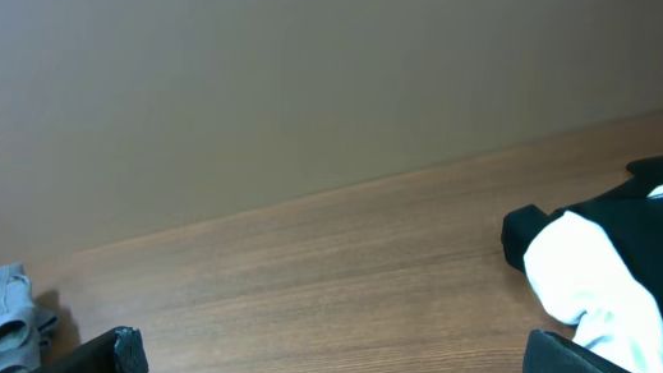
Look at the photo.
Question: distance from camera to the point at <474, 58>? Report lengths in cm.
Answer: 53.3 centimeters

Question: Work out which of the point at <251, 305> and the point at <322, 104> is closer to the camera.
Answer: the point at <251, 305>

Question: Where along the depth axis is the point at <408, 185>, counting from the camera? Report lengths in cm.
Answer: 58.2 centimeters

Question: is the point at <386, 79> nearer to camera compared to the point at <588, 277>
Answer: no

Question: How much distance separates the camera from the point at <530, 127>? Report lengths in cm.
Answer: 56.7 centimeters

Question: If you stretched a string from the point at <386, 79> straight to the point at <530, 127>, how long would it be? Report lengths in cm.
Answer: 20.9 centimeters

